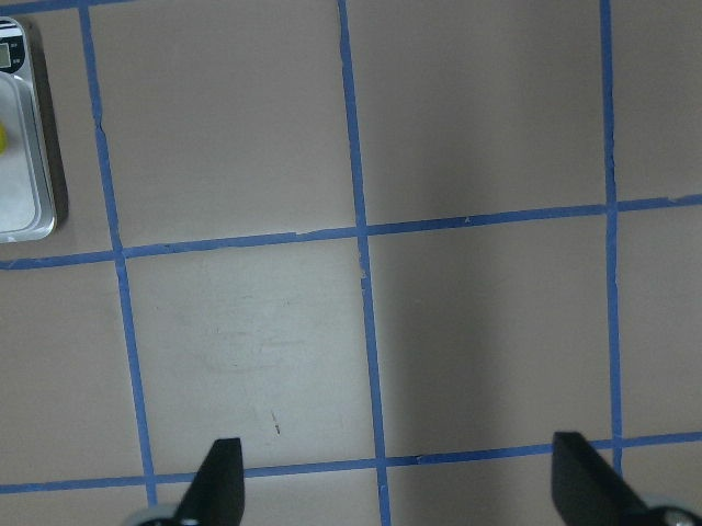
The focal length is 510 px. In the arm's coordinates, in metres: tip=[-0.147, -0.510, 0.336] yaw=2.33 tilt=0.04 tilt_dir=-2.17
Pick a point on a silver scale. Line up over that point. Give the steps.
Silver scale: pixel (30, 158)
Spot straight below the gripper: (372, 298)
Offset right in the image ≈ -0.306 m
Offset up in the image ≈ 0.138 m
Image right, in the arm's axes = (cos(yaw), sin(yaw)) = (cos(2.33), sin(2.33)) = (-0.688, 0.725)
Image up, in the arm's axes = (-sin(yaw), cos(yaw)) = (-0.725, -0.688)
Move = offset right × image right + offset up × image up = -0.306 × (-0.688, 0.725) + 0.138 × (-0.725, -0.688) = (0.110, -0.317) m
Target = tip + move = (-0.147, -0.510) + (0.110, -0.317) = (-0.037, -0.827) m
Distance to move = √(0.110² + (-0.317)²) = 0.336 m
Already lined up (within 0.02 m)? 0.336 ≥ 0.02, so no
